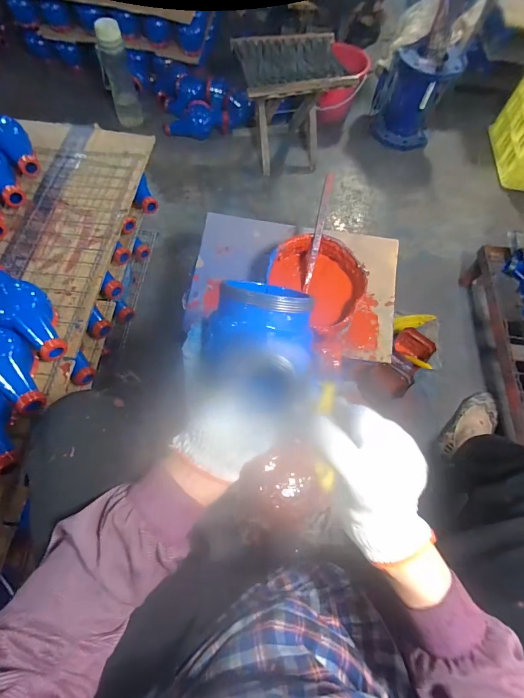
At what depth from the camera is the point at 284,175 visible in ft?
3.672

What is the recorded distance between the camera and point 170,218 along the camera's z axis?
3.345ft

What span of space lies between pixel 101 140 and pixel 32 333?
0.545 meters

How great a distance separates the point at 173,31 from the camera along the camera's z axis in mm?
1115

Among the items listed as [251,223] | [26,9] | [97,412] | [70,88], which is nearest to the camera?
[97,412]

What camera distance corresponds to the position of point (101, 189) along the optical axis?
792 millimetres

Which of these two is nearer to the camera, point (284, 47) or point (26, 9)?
point (284, 47)

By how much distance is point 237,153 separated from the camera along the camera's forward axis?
1152 mm

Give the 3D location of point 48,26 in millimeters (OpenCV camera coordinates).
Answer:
(-697, -1053, 1129)

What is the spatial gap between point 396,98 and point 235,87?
20.30 inches

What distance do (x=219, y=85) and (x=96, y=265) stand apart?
85.5 cm

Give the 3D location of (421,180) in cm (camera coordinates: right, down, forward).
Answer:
(53.0, -56.2, 117.4)

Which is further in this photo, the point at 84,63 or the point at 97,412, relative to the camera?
the point at 84,63

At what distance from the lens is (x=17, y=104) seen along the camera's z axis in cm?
123.7

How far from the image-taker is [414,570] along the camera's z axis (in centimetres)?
28.8

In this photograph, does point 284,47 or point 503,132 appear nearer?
point 284,47

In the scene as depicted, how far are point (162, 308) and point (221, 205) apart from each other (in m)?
0.389

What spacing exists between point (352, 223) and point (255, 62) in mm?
492

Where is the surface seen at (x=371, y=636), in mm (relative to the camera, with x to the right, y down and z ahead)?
(118, 312, 379)

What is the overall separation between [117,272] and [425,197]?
3.219 ft

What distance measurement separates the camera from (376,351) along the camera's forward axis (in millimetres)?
619

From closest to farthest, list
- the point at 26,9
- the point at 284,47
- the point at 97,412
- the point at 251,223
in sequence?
the point at 97,412
the point at 251,223
the point at 284,47
the point at 26,9

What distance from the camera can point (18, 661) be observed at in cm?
23.4
